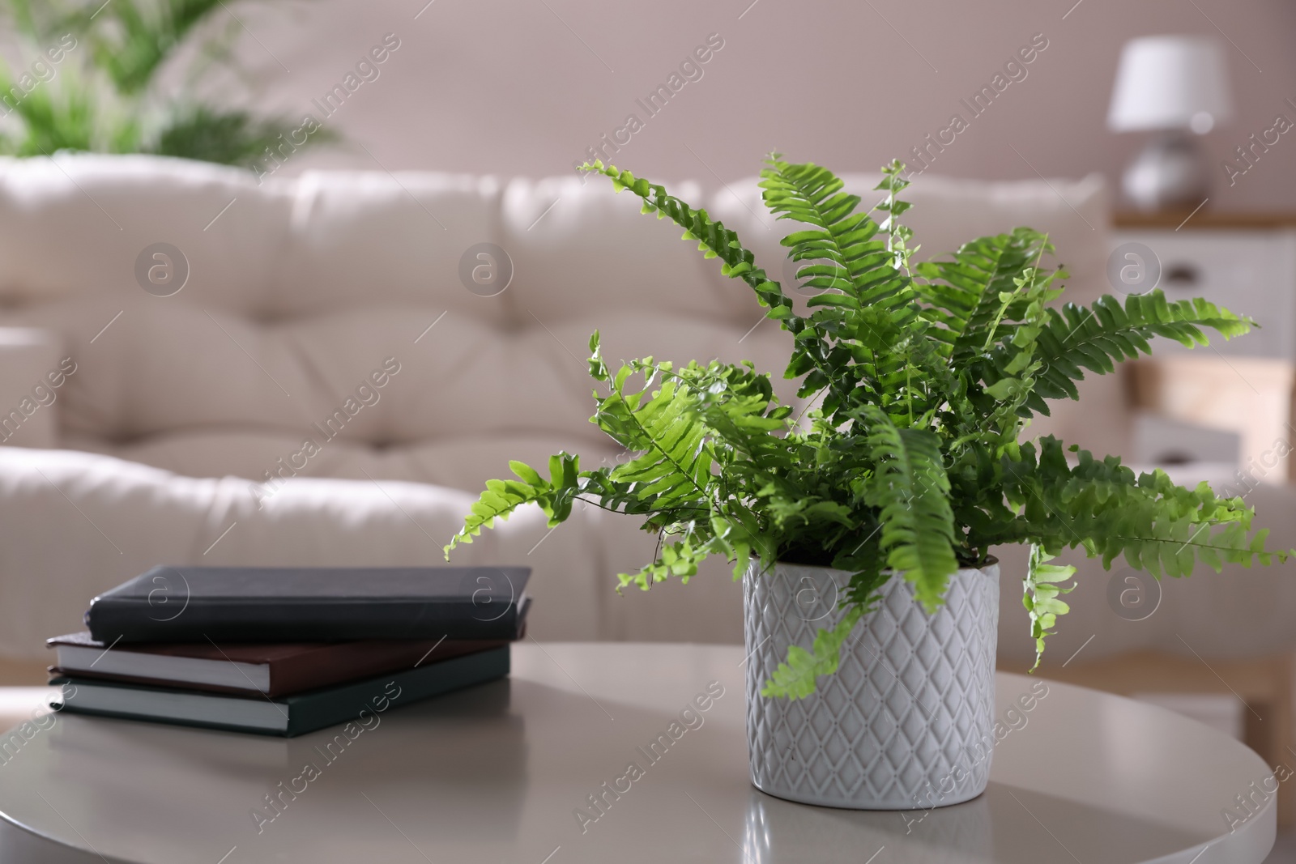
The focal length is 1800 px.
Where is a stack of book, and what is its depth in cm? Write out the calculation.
Position in the image: (289, 641)
Opposite edges: (52, 669), (522, 622)
Size in pixels = √((522 - 52)² + (669 - 622)²) = 472 px
Physical size ≈ 26.3 cm
Depth = focal length · physical size / size in pixels = 1800 · 26.3 / 472 = 100.3 cm
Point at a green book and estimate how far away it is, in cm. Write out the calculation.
Position in the image: (284, 708)
Opposite edges: (55, 708), (505, 673)
Size in pixels = √((505 - 55)² + (708 - 673)²) = 451 px
Physical size ≈ 25.2 cm
Depth = focal length · physical size / size in pixels = 1800 · 25.2 / 451 = 100.6 cm
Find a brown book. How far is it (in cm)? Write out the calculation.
Position in the image: (253, 663)
Opposite edges: (51, 671), (505, 644)
Size in pixels = √((505 - 51)² + (671 - 644)²) = 455 px
Physical size ≈ 25.1 cm
Depth = focal length · physical size / size in pixels = 1800 · 25.1 / 455 = 99.3 cm
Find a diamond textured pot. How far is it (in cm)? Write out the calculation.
Position in the image: (875, 692)
Opposite edges: (748, 671), (991, 712)
Size in pixels = √((991 - 748)² + (712 - 671)²) = 246 px
Physical size ≈ 11.9 cm
Depth = focal length · physical size / size in pixels = 1800 · 11.9 / 246 = 87.1 cm
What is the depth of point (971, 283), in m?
0.91
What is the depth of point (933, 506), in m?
0.79
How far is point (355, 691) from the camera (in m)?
1.01
